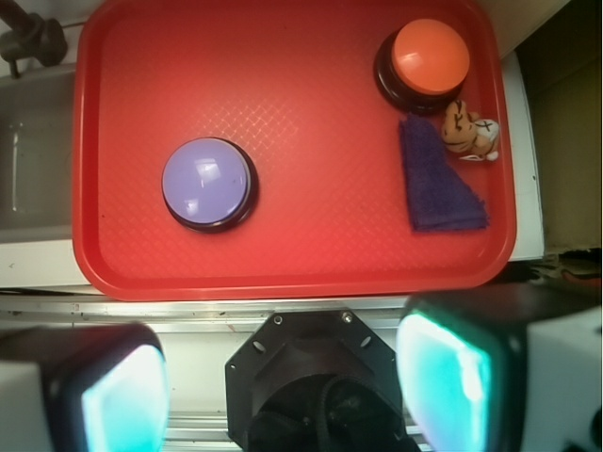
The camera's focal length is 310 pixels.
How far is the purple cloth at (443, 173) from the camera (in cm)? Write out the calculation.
Real size: about 9.2 cm
Edge pixels: (438, 132), (450, 230)
Apparent size = sqrt((450 - 438)^2 + (230 - 132)^2) = 99 px
Depth = focal length * real size / apparent size = 310 * 9.2 / 99 = 28.8 cm
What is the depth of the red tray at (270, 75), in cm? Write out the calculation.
Real size: about 41.9 cm
Edge pixels: (74, 150), (509, 150)
Apparent size = 509 - 74 = 435 px
Depth = focal length * real size / apparent size = 310 * 41.9 / 435 = 29.9 cm
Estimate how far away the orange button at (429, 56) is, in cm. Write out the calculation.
Real size: about 7.1 cm
Edge pixels: (402, 29), (458, 85)
Apparent size = sqrt((458 - 402)^2 + (85 - 29)^2) = 79 px
Depth = focal length * real size / apparent size = 310 * 7.1 / 79 = 27.9 cm
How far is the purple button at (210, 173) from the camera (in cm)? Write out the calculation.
Real size: about 8.0 cm
Edge pixels: (210, 138), (210, 231)
Apparent size = 231 - 138 = 93 px
Depth = focal length * real size / apparent size = 310 * 8.0 / 93 = 26.7 cm
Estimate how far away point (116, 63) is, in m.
0.30
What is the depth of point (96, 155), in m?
0.30
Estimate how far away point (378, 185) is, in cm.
30.0
